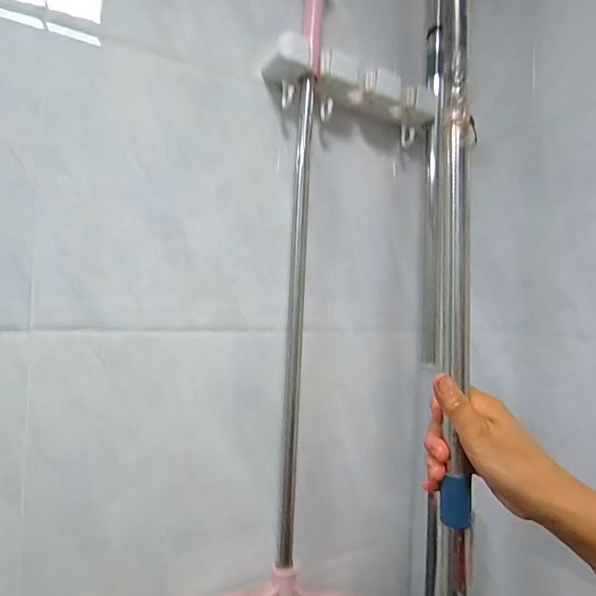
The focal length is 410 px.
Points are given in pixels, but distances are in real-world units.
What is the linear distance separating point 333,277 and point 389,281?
0.318 feet

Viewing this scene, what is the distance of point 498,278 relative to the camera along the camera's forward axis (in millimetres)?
623

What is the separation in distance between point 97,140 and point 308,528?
518mm

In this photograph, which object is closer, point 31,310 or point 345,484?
point 31,310

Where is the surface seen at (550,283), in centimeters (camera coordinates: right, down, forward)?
(34.4, -2.0, 56.2)

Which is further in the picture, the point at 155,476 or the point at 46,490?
the point at 155,476

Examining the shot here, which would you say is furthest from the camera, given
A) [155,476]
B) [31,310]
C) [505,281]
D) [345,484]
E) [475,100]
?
[475,100]

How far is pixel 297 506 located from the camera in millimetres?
531

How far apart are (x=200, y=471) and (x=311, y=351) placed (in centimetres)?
19.9

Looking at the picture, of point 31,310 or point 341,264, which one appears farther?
point 341,264

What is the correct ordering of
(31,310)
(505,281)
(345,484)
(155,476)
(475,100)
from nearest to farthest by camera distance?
1. (31,310)
2. (155,476)
3. (345,484)
4. (505,281)
5. (475,100)

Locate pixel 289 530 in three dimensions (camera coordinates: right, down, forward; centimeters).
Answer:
(-0.9, 26.9, 47.5)

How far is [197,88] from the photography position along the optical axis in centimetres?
46.6

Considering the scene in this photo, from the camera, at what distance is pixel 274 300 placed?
505mm

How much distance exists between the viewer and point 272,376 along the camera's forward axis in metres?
0.497

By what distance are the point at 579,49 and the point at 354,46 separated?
0.982 feet

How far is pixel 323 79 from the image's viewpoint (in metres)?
0.507

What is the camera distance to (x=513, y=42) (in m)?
0.637

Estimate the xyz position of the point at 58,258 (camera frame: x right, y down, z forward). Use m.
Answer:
(-0.234, -0.039, 0.402)

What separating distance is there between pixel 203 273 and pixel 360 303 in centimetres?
22.9

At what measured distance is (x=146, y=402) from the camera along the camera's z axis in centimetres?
43.6

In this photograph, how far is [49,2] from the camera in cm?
40.5

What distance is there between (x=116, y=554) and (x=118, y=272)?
0.943 ft
